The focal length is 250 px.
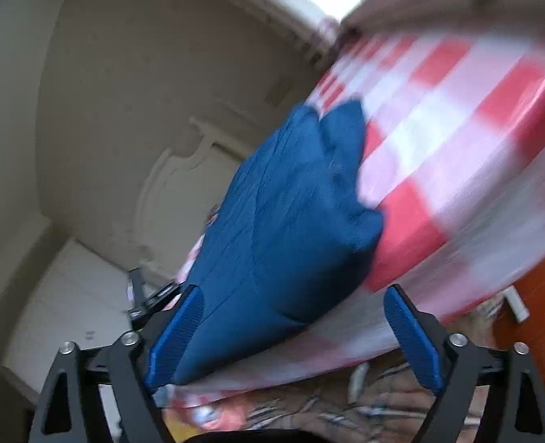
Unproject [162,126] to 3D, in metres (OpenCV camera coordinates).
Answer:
(-0.687, -0.577, 1.342)

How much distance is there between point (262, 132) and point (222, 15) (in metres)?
0.727

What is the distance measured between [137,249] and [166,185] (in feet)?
2.669

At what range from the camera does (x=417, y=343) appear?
2.89 inches

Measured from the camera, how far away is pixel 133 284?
429 mm

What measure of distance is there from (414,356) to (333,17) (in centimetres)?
65.9

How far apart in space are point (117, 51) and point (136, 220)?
4.218ft

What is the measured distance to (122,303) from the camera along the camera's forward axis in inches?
78.65

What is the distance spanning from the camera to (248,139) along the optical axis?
136.2cm

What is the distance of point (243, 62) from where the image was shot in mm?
1102

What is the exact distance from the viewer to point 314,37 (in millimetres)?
489

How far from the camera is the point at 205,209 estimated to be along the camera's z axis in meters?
1.666

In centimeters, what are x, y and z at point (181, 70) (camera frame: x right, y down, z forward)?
(-52.7, -83.7, 113.1)

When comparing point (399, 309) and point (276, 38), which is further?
point (276, 38)

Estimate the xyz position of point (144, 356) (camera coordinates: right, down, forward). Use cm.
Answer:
(-4.7, 4.8, 7.1)

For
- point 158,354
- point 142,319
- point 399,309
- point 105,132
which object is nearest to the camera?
point 158,354

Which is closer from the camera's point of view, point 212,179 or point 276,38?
point 276,38

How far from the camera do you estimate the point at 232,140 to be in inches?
53.13

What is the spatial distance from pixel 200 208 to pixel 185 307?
64.09 inches

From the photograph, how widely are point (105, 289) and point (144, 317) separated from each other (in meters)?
2.194

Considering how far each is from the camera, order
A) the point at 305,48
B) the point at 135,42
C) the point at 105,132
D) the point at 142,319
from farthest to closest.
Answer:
the point at 105,132
the point at 135,42
the point at 305,48
the point at 142,319

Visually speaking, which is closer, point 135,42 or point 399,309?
point 399,309

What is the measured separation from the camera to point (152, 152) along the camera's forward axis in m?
1.447
